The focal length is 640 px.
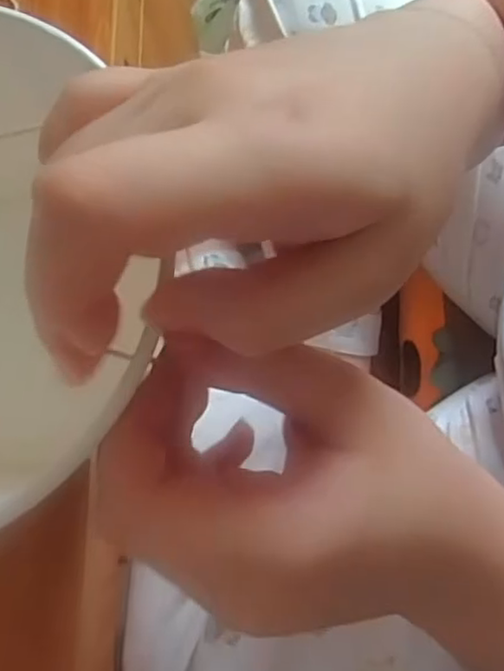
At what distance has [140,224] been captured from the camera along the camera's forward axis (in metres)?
0.116

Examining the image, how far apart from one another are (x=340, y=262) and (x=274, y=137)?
0.036 metres

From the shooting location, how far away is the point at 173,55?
0.874 metres

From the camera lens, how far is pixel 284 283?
5.89 inches

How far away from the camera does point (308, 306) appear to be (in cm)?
15.2

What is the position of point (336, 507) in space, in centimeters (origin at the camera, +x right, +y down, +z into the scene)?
(2.2, 4.4, 17.9)

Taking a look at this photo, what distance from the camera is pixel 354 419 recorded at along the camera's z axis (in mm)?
193

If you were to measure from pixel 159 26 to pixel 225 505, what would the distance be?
2.685 feet

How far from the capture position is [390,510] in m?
0.186

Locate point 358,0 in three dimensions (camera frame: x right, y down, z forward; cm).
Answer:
(8.9, -27.8, 49.4)

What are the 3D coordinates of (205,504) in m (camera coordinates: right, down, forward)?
(-0.011, 0.041, 0.170)

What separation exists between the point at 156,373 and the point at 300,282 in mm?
55

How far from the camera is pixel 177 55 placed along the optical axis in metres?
0.883

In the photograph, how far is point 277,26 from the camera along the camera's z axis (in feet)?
1.633

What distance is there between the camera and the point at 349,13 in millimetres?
494
